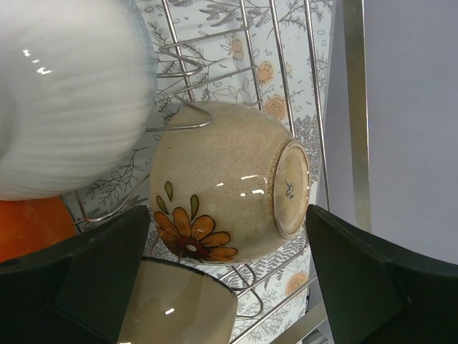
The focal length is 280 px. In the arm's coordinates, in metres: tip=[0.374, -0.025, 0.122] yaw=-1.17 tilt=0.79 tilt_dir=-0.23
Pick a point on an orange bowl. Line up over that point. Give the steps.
Orange bowl: at (33, 225)
Where the gripper would land: (226, 211)
Gap right in the picture ≈ -0.090 m
Gap up in the picture ≈ -0.007 m
Picture right, in the arm's axes = (cos(yaw), sin(yaw)) = (cos(-1.17), sin(-1.17)) = (0.390, -0.921)
Picture up, in the arm's axes = (-sin(yaw), cos(yaw)) = (0.921, 0.390)
Move = gap right × picture right + gap up × picture up = -0.090 × (0.390, -0.921) + (-0.007) × (0.921, 0.390) = (-0.042, 0.080) m
Target = tip + move = (0.374, -0.025) + (-0.042, 0.080) = (0.332, 0.055) m
Length of the move = √((-0.042)² + 0.080²) = 0.090 m
Already lined up (within 0.02 m)? 0.090 ≥ 0.02, so no
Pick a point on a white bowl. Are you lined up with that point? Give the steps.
White bowl: at (79, 68)
Where the gripper would land: (226, 211)
Gap right in the picture ≈ -0.063 m
Gap up in the picture ≈ 0.067 m
Picture right, in the arm's axes = (cos(yaw), sin(yaw)) = (cos(-1.17), sin(-1.17)) = (0.390, -0.921)
Picture up, in the arm's axes = (-sin(yaw), cos(yaw)) = (0.921, 0.390)
Move = gap right × picture right + gap up × picture up = -0.063 × (0.390, -0.921) + 0.067 × (0.921, 0.390) = (0.037, 0.084) m
Target = tip + move = (0.374, -0.025) + (0.037, 0.084) = (0.411, 0.059) m
Length of the move = √(0.037² + 0.084²) = 0.092 m
Lined up (within 0.02 m)? 0.092 ≥ 0.02, so no
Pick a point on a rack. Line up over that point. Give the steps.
Rack: at (191, 67)
Where the gripper would land: (226, 211)
Gap right in the picture ≈ 0.027 m, ignoring height (the point only appears left of the landing spot because of the viewpoint)
Gap up in the picture ≈ 0.083 m
Picture right, in the arm's axes = (cos(yaw), sin(yaw)) = (cos(-1.17), sin(-1.17)) = (0.390, -0.921)
Picture up, in the arm's axes = (-sin(yaw), cos(yaw)) = (0.921, 0.390)
Move = gap right × picture right + gap up × picture up = 0.027 × (0.390, -0.921) + 0.083 × (0.921, 0.390) = (0.087, 0.008) m
Target = tip + move = (0.374, -0.025) + (0.087, 0.008) = (0.461, -0.017) m
Length of the move = √(0.087² + 0.008²) = 0.087 m
Already lined up (within 0.02 m)? 0.087 ≥ 0.02, so no
